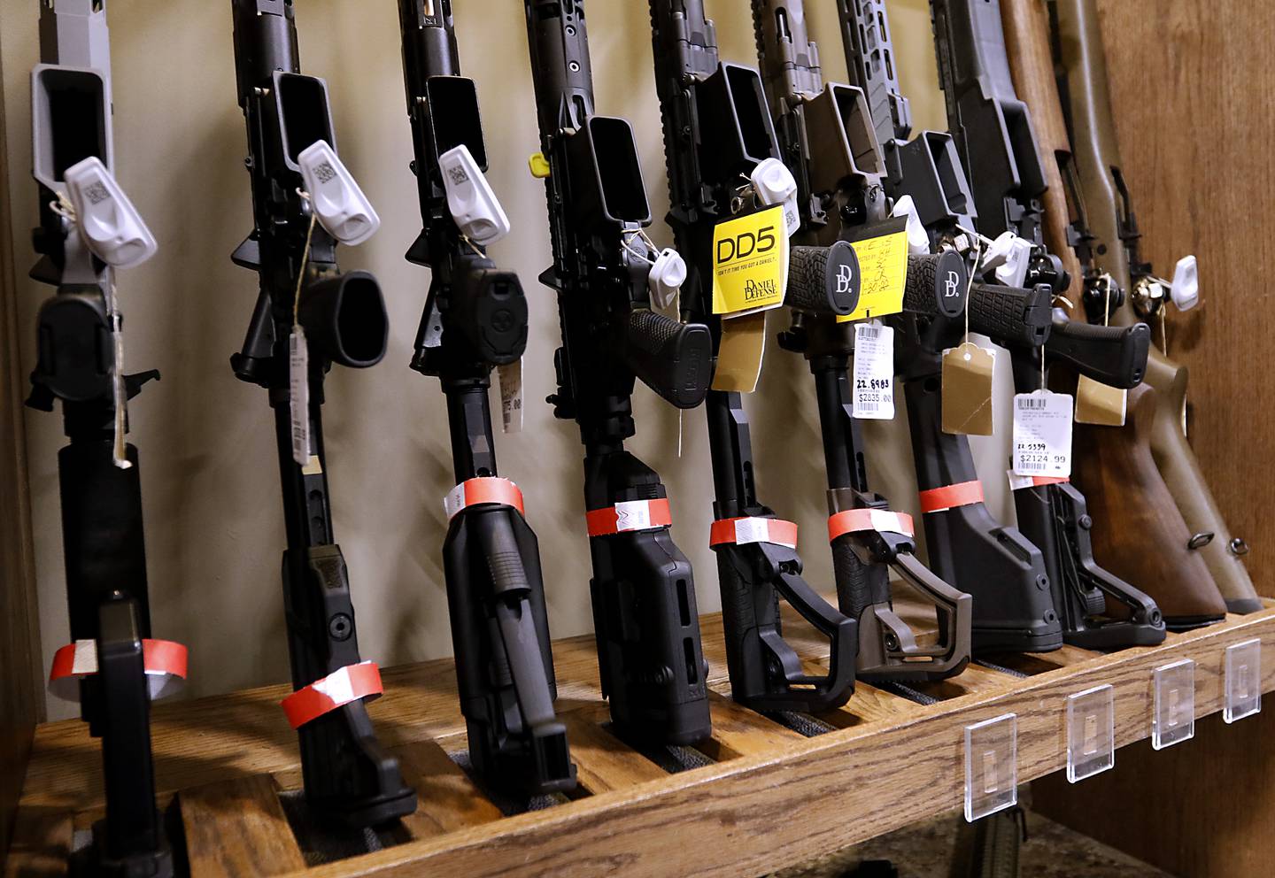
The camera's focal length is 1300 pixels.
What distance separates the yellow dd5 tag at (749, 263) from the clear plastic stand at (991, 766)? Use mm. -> Approx. 388 mm.
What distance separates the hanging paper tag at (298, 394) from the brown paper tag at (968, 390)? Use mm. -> Approx. 532 mm.
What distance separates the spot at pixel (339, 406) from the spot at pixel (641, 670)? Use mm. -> Approx. 377 mm.
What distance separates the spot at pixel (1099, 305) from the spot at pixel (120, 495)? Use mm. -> Approx. 867 mm.
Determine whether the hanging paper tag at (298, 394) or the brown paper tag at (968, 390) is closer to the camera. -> The hanging paper tag.
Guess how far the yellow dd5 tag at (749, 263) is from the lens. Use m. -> Approx. 0.901 m.
